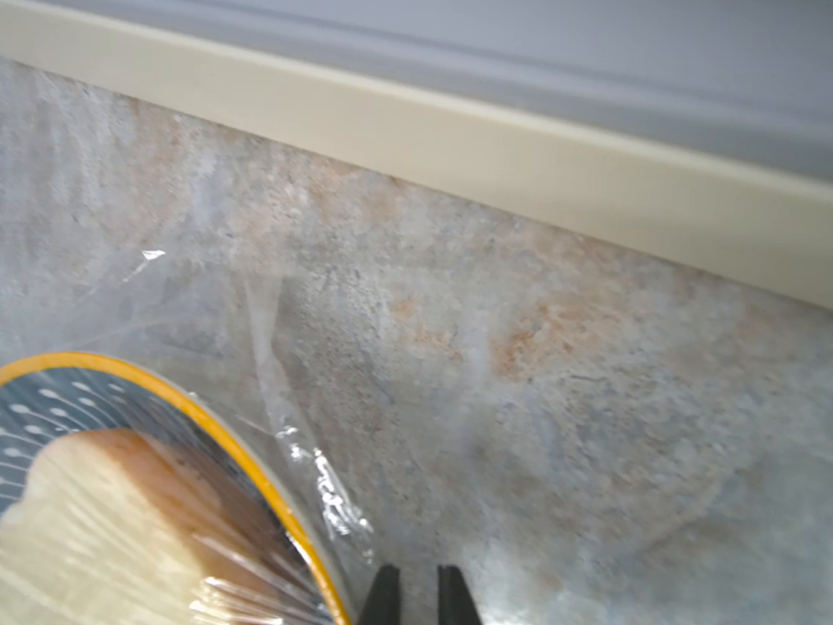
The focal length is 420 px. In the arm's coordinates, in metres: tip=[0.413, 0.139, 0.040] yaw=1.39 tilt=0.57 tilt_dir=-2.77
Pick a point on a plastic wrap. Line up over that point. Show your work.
Plastic wrap: pixel (135, 543)
Going straight down, the gripper lands at: (462, 538)
Offset right in the image ~ -0.079 m
Offset up in the image ~ 0.003 m
Image right, in the arm's axes = (cos(yaw), sin(yaw)) = (cos(1.39), sin(1.39)) = (0.180, 0.984)
Image up, in the arm's axes = (-sin(yaw), cos(yaw)) = (-0.984, 0.180)
Move = offset right * image right + offset up * image up = -0.079 * (0.180, 0.984) + 0.003 * (-0.984, 0.180) = (-0.017, -0.077) m
New position = tip + move = (0.413, 0.139) + (-0.017, -0.077) = (0.396, 0.062) m
Distance to move = sqrt((-0.017)**2 + (-0.077)**2) = 0.079 m
Lined up already (within 0.02 m)? 0.079 >= 0.02, so no
